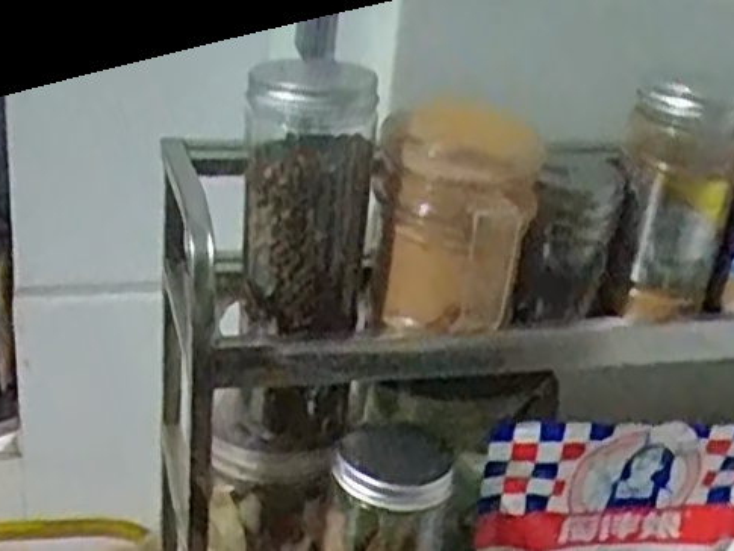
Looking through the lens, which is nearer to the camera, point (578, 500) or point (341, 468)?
point (341, 468)

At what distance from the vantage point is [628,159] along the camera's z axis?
0.48 meters

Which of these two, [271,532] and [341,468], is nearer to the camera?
[341,468]

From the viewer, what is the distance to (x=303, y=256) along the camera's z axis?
17.07 inches

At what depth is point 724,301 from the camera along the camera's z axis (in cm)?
50.6

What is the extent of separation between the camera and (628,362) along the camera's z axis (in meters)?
0.50

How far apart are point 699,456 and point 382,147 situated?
0.705ft

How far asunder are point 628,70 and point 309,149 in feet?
0.56

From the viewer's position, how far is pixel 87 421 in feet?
3.27

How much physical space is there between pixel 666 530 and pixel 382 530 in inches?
6.24

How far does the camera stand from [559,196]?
1.549 feet

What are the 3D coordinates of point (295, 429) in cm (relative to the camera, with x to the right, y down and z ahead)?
(-3.3, 7.1, 46.8)

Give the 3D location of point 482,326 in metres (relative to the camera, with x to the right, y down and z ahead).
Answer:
(0.048, 0.021, 0.422)

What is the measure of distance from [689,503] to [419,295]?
0.18 meters

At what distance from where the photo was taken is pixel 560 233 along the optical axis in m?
0.48

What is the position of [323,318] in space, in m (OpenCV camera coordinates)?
(-0.020, 0.019, 0.453)

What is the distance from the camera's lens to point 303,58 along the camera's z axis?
23.29 inches

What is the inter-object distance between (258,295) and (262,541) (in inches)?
4.83

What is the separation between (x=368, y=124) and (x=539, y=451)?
17.0 cm

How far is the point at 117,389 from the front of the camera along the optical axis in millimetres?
975
